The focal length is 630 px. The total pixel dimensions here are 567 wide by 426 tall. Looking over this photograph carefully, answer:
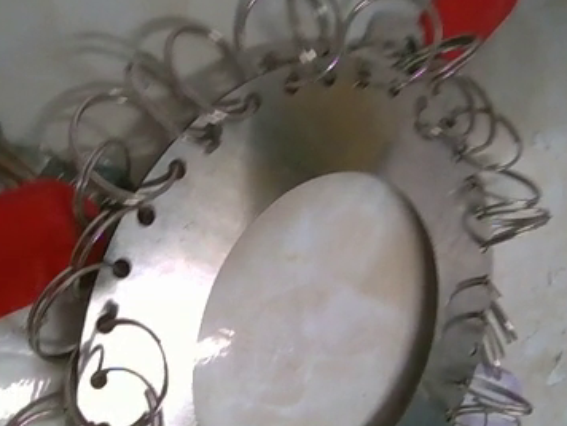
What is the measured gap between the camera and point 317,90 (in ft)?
0.49

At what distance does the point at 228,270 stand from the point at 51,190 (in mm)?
48

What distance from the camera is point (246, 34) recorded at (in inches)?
5.61

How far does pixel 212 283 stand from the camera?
138 mm

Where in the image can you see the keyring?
(359, 128)

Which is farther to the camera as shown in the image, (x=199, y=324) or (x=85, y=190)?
(x=199, y=324)

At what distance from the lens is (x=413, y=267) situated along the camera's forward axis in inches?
7.54

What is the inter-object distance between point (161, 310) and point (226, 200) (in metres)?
0.03

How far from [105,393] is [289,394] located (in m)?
0.06

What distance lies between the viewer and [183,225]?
0.13 m

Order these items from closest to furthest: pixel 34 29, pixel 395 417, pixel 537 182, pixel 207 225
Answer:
pixel 34 29 → pixel 207 225 → pixel 395 417 → pixel 537 182

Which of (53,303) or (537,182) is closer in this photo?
(53,303)

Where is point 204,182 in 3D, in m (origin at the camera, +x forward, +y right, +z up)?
(0.134, -0.017, 0.006)

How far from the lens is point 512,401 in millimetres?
241

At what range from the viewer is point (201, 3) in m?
0.13

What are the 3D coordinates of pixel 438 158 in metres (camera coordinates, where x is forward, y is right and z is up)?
(0.186, 0.044, 0.015)

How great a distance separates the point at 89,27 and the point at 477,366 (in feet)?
0.56

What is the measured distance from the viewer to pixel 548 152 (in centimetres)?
23.1
